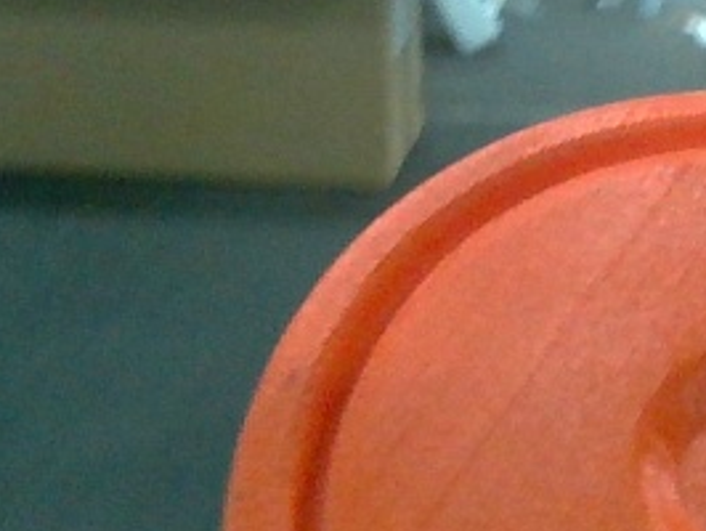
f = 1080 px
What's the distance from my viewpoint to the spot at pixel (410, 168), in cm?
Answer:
123.6 centimeters.
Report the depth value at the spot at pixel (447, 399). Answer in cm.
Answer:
7.1 centimeters.
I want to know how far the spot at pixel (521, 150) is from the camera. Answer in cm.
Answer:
7.3 centimeters.
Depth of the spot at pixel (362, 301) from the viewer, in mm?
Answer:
73 millimeters.
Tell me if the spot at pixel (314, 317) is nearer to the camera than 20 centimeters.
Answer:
Yes.
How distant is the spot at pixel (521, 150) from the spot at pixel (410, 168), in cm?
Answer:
116.9 centimeters.
